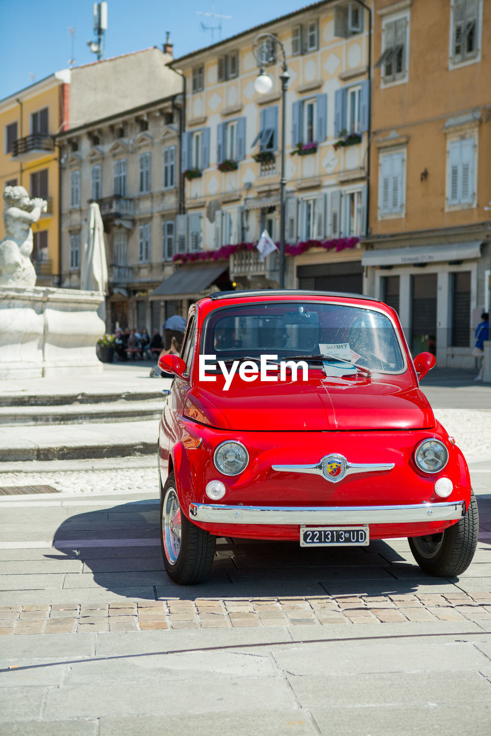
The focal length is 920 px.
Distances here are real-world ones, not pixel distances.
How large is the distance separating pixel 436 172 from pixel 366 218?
348cm

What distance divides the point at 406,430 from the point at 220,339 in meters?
1.53

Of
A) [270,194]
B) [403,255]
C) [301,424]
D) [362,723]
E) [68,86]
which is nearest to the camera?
[362,723]

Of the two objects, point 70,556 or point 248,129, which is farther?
point 248,129

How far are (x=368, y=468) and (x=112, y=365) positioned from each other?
2730 cm

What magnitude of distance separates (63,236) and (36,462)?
45.8 metres

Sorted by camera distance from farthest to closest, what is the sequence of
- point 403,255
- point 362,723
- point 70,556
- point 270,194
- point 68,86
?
point 68,86
point 270,194
point 403,255
point 70,556
point 362,723

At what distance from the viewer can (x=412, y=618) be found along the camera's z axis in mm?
4695

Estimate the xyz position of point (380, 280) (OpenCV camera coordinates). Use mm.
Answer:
(5004, -3247, 33969)

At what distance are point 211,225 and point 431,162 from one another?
13.1 meters

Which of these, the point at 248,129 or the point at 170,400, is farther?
the point at 248,129

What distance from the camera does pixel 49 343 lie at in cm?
1655

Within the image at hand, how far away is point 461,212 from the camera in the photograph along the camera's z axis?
100ft

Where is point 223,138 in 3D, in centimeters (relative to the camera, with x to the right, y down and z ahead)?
(-101, -1034, 4128)

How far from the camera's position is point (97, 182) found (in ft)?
167

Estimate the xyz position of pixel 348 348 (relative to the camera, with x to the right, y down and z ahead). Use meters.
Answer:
(0.68, -0.13, 6.08)

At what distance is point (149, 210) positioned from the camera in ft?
154

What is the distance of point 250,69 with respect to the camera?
39.5 meters

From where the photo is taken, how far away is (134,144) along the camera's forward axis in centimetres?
4747

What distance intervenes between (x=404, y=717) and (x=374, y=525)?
1675 millimetres

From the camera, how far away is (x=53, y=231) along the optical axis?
54812 millimetres

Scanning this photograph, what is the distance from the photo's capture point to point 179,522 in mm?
5355

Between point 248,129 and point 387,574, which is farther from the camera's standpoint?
point 248,129
